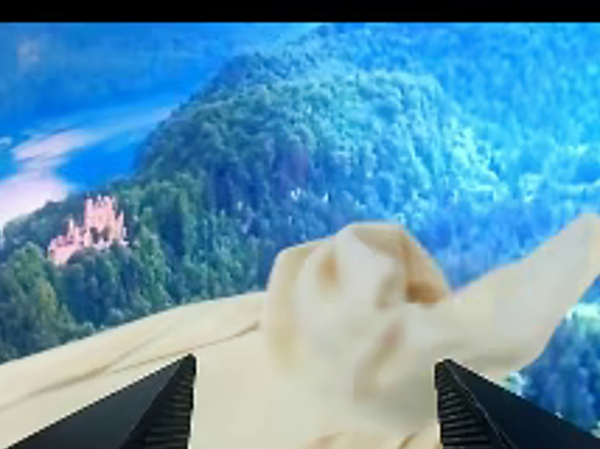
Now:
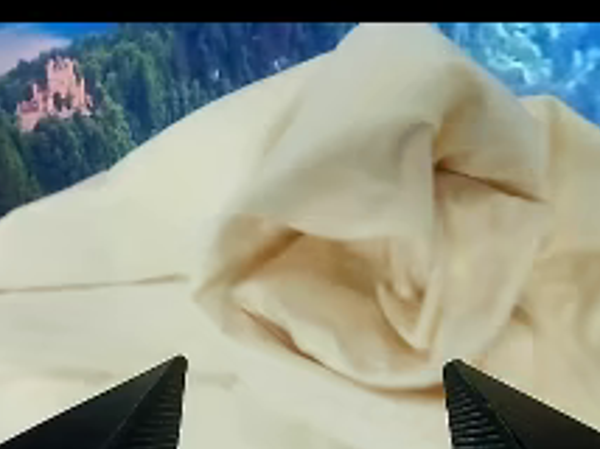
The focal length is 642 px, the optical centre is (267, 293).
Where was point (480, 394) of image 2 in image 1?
on the gripper
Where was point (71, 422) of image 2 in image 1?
on the gripper
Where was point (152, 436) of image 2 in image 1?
on the gripper
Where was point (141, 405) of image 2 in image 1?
on the gripper
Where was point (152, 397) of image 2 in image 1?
on the gripper
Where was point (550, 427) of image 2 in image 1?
on the gripper
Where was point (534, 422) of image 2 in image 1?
on the gripper
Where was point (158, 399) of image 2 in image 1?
on the gripper
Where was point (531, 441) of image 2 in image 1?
on the gripper
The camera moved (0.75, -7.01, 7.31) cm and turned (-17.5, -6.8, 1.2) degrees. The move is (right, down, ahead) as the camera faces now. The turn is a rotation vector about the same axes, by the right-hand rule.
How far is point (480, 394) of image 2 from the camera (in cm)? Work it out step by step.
Match in image 1: it moves with the camera, so can't triangulate
Estimated depth ≈ 14.7 cm
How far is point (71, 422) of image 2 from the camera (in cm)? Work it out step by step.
Match in image 1: it moves with the camera, so can't triangulate
Estimated depth ≈ 13.0 cm
